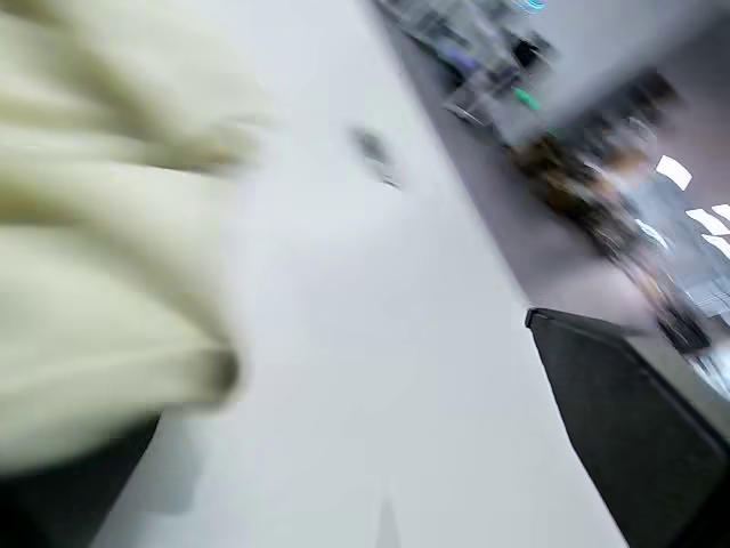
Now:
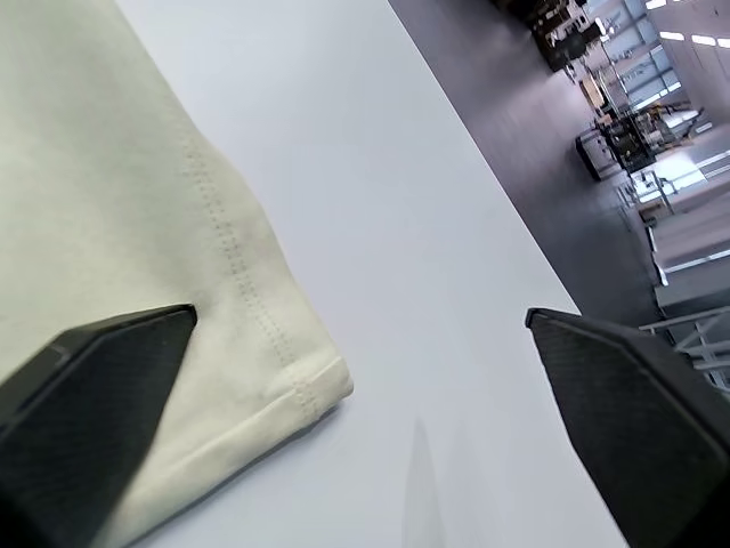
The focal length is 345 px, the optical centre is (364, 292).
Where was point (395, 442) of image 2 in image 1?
out of view
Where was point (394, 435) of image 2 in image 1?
out of view
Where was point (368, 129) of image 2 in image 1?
[480, 360]
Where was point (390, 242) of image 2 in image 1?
[500, 474]
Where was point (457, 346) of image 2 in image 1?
out of view
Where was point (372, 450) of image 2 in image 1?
out of view
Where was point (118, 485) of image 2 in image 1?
on the gripper
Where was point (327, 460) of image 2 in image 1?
out of view
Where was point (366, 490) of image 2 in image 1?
out of view
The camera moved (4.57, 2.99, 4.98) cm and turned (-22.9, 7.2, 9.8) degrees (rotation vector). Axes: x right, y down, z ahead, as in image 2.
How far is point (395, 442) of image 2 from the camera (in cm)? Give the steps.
Match in image 1: out of view, so can't triangulate
Depth ~ 13.1 cm
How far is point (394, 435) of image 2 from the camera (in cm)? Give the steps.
Match in image 1: out of view, so can't triangulate
Depth ~ 13.1 cm
